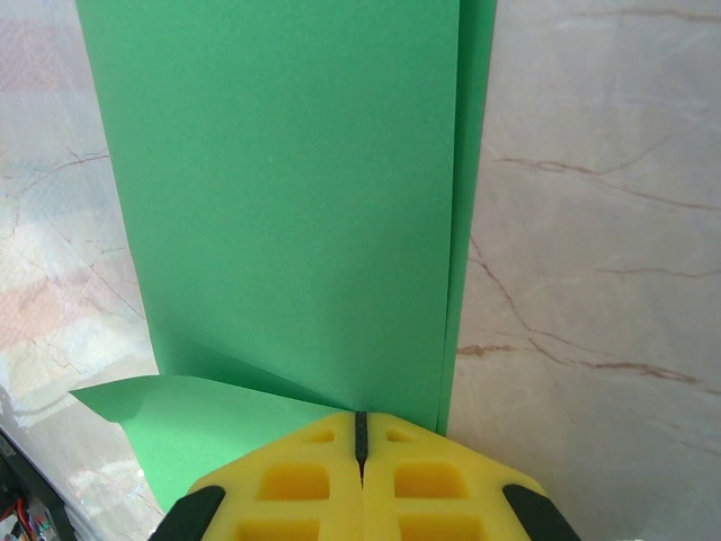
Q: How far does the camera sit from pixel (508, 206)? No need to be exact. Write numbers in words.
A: Sixty-one millimetres
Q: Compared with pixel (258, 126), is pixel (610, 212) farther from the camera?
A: No
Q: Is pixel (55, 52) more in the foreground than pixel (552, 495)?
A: No
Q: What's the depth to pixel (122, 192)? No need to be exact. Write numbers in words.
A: One hundred twenty-one millimetres
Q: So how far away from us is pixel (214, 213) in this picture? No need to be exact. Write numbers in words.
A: Ninety-eight millimetres
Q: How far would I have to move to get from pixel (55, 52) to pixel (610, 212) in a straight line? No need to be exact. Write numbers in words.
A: One hundred thirty-nine millimetres
